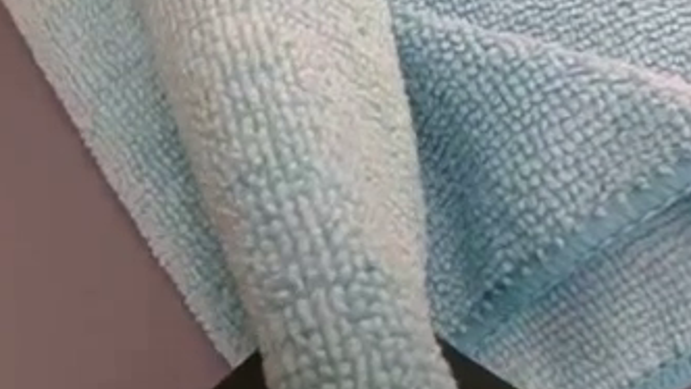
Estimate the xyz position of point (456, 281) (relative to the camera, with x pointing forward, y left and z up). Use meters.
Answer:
(0.124, -0.020, -0.016)

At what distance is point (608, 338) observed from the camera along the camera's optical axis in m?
0.12

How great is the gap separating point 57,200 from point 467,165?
3.05 inches

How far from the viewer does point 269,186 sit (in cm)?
9.2

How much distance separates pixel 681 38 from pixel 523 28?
0.03 metres

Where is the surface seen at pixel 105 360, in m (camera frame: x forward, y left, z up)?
(0.112, 0.042, -0.029)

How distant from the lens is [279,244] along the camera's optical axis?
89mm

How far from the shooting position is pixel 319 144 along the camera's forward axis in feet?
0.32

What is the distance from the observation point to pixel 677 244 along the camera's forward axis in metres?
0.12

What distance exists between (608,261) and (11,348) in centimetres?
10.8

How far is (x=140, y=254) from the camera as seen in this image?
120mm

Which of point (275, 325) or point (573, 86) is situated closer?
point (275, 325)

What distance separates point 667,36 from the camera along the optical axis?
141mm

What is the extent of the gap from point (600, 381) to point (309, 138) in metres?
0.07

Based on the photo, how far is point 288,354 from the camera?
3.23 inches

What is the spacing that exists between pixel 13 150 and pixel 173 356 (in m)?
0.05

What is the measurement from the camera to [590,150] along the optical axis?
12.3 centimetres

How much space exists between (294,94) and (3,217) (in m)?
0.07

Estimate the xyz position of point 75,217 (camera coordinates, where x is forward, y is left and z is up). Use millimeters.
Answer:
(122, 51, -4)

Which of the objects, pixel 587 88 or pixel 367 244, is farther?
pixel 587 88
